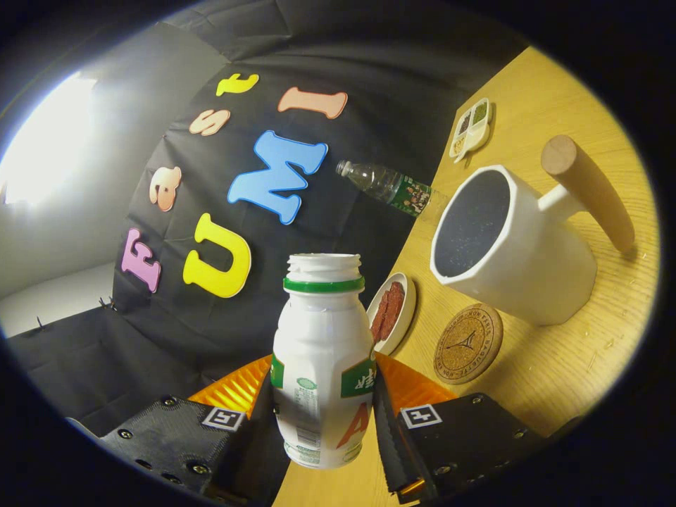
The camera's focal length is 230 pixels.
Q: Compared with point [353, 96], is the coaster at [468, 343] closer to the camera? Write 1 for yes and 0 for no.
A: 1
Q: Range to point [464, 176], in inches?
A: Approximately 15.3 in.
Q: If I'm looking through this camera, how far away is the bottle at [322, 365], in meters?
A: Approximately 0.085 m.
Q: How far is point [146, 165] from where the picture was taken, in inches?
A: Approximately 31.8 in.
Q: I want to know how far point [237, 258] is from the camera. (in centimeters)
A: Approximately 78.0 cm.
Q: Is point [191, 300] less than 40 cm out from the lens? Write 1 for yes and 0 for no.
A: 0
